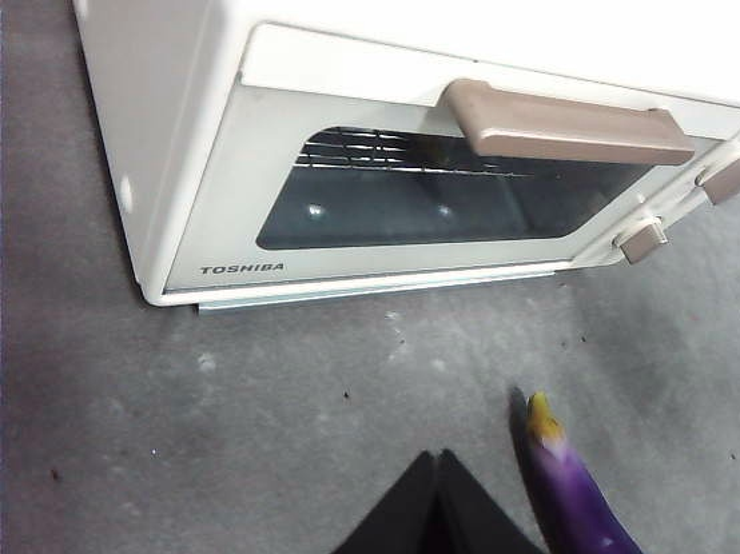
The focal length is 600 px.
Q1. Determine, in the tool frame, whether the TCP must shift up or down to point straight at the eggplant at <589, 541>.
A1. Down

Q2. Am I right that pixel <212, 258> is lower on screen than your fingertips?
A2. No

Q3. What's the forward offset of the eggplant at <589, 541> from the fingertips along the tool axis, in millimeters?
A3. 195 mm

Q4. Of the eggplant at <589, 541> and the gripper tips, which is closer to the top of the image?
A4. The gripper tips

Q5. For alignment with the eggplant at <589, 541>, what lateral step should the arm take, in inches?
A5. Right by 3.6 in

